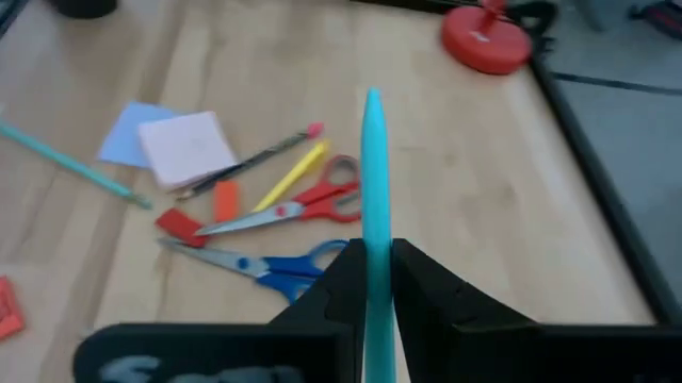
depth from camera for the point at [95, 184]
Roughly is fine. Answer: 13 inches
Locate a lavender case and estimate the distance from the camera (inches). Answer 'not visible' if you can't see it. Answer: not visible
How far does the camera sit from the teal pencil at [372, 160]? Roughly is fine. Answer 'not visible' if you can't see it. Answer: 4 inches
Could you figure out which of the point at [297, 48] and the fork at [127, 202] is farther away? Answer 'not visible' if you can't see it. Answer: not visible
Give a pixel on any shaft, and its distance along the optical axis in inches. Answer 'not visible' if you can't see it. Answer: [372, 236], 4 inches
